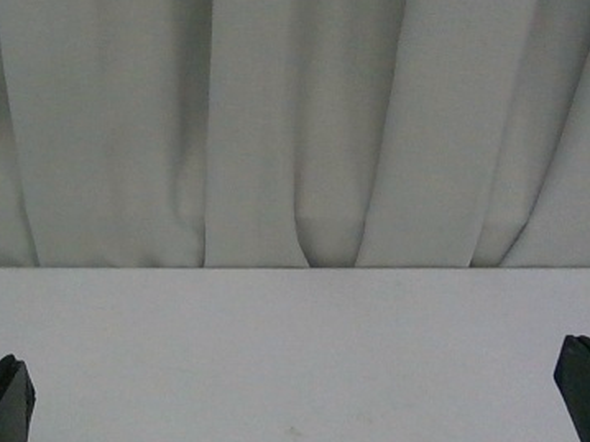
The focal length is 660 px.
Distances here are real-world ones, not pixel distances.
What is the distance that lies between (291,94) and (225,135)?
5.5 cm

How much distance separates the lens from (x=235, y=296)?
20.94 inches

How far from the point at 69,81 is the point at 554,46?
1.081 ft

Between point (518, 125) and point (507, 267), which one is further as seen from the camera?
point (507, 267)

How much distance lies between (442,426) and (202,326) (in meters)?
0.183

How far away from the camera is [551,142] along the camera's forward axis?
1.674 feet

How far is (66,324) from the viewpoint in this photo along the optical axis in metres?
0.487

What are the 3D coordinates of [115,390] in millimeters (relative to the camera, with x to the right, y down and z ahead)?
(-122, 115, 435)

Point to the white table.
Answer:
(278, 354)

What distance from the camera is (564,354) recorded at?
107 millimetres

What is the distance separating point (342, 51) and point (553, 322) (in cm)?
26.7

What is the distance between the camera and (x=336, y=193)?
0.522 meters

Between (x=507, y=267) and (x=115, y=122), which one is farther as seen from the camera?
(x=507, y=267)

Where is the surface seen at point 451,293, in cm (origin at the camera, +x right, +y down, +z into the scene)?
(12.5, 5.9, 55.5)

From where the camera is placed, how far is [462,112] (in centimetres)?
46.5

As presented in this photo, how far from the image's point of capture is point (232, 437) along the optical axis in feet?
1.345

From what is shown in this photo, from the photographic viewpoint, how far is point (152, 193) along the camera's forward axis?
502mm
